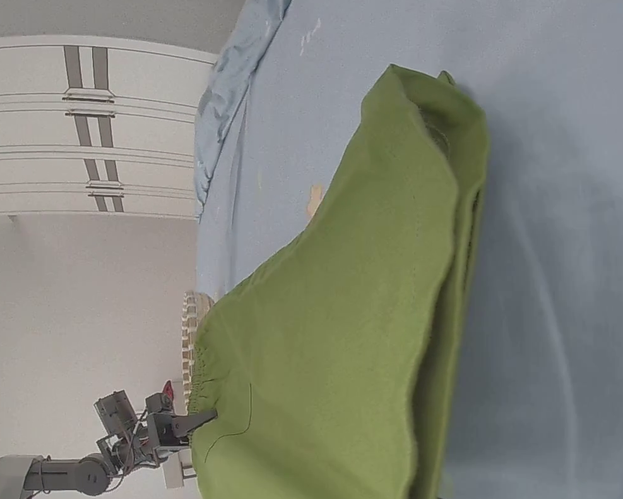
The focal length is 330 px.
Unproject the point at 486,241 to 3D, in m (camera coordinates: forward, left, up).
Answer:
(0.122, -0.070, 0.006)

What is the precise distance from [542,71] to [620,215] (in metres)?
0.070

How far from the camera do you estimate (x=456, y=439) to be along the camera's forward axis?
117 millimetres

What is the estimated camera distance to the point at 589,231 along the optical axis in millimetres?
82

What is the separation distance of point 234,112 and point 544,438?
2.991 ft

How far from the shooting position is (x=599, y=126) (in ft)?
0.273

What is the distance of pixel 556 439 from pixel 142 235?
3202 millimetres

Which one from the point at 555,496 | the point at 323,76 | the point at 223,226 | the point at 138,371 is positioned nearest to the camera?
the point at 555,496

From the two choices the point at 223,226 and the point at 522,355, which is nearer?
the point at 522,355

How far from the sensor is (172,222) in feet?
9.363

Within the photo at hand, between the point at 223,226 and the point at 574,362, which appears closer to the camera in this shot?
the point at 574,362

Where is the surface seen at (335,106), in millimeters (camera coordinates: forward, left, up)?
(285, -16, 123)

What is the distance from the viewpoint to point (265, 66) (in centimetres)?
61.7

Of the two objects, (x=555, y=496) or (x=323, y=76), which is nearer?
(x=555, y=496)

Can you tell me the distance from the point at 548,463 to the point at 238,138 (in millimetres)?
716

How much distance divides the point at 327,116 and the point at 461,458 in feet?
0.922

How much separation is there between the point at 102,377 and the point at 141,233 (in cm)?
146.7

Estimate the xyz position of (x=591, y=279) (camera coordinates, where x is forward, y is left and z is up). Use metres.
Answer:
(0.079, -0.086, -0.005)

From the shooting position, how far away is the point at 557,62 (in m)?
0.101

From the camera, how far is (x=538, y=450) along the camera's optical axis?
3.19 inches

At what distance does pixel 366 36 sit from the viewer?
0.254 m

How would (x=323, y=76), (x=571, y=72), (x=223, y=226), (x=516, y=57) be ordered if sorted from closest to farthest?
(x=571, y=72) → (x=516, y=57) → (x=323, y=76) → (x=223, y=226)

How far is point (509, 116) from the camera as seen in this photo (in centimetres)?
12.0
